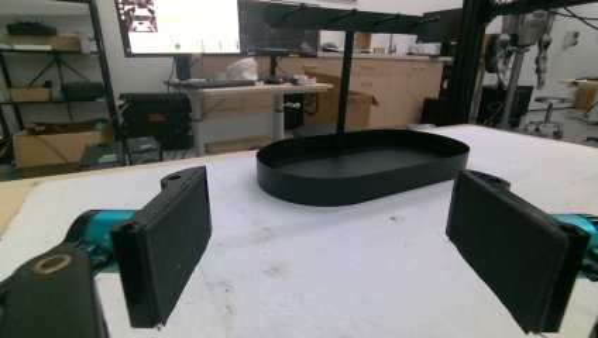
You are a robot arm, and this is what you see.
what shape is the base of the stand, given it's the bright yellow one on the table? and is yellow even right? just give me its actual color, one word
Black
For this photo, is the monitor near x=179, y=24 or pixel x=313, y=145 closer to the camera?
pixel x=313, y=145
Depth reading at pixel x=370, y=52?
8.8 ft
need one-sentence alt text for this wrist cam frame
A robot gripper's two open jaws face a black oval tray with a post and crossbar on a white table in a cluttered lab.
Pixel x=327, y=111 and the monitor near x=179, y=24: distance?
3.7 ft
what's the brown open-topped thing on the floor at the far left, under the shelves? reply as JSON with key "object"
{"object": "cardboard box"}
